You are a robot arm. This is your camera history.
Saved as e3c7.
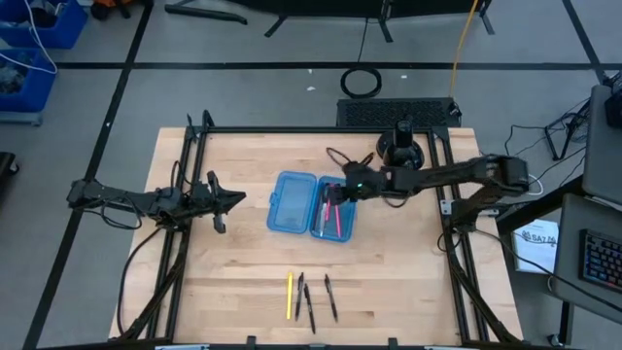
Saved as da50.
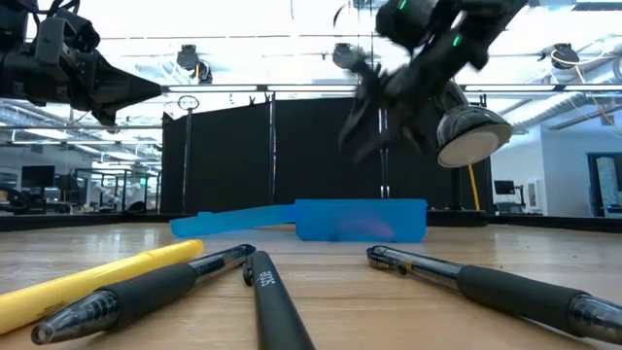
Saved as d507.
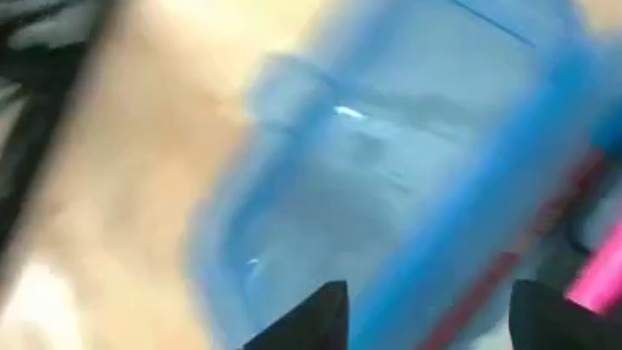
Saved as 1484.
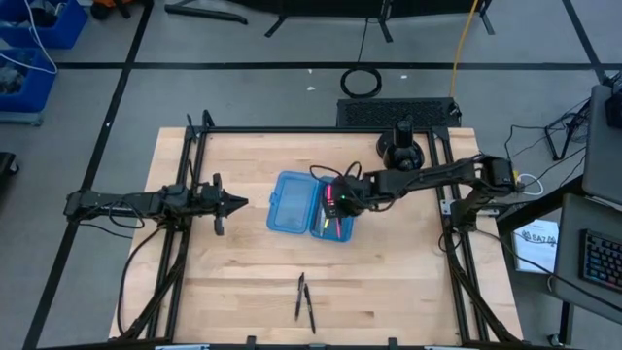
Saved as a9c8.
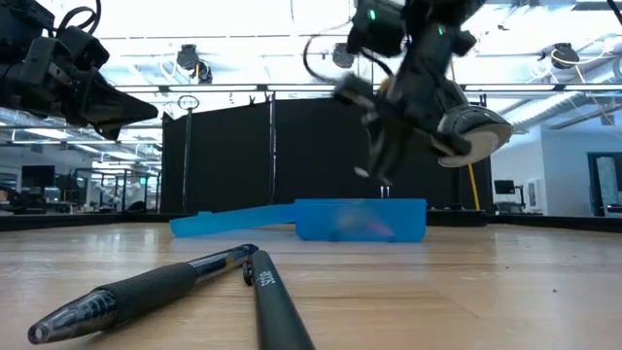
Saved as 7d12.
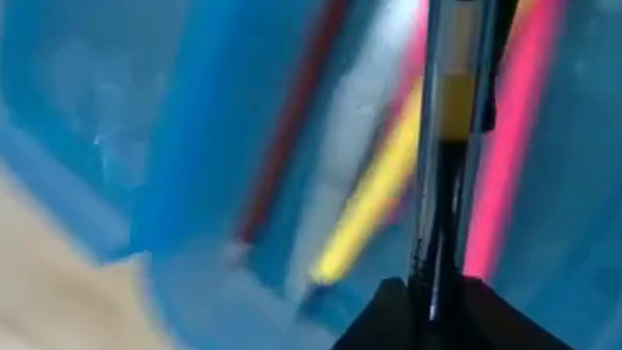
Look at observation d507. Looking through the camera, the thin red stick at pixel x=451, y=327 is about 21.4 centimetres away.
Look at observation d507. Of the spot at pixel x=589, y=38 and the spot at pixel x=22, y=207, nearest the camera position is the spot at pixel x=589, y=38.
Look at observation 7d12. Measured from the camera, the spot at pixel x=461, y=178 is 8.0 centimetres away.
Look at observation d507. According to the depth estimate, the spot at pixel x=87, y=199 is 46.7 centimetres from the camera.
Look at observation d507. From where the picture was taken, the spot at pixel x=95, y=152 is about 47.4 centimetres away.
